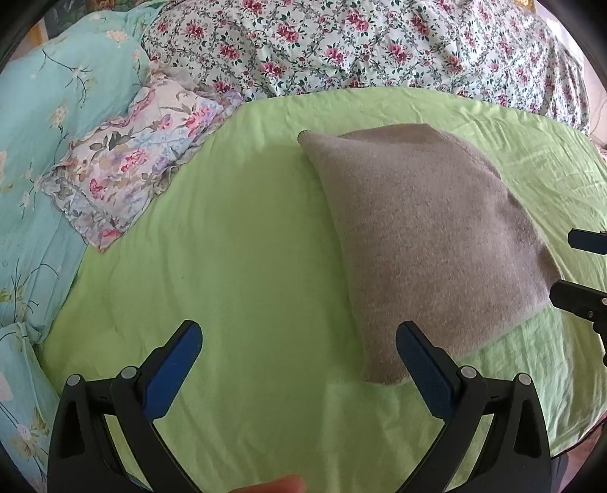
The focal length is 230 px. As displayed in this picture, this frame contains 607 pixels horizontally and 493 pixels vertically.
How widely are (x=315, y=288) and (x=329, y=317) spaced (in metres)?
0.032

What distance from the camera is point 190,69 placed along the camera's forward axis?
0.393 metres

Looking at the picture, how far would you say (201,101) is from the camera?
1.348 ft

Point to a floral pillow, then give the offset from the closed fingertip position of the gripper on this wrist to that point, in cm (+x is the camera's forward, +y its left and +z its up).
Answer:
[129, 171], offset (19.4, 31.0, 18.7)

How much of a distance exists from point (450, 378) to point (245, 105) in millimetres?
572

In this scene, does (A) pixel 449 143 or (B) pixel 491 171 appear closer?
(B) pixel 491 171

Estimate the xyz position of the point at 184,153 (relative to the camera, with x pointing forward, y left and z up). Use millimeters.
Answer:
(409, 238, 209)

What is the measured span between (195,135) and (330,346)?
1.541 ft

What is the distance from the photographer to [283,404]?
0.511 ft

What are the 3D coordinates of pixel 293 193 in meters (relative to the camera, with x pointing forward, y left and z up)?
(0.289, 0.007, 0.077)

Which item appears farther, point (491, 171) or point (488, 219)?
point (491, 171)

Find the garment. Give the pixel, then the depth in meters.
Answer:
[425, 243], 0.159 meters

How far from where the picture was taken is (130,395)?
50mm

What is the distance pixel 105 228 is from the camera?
32.5 centimetres

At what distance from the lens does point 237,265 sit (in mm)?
246

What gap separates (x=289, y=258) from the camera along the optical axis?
0.236 meters

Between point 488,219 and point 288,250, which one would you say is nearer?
point 488,219

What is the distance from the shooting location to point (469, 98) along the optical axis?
361mm

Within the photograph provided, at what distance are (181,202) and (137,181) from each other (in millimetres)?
118
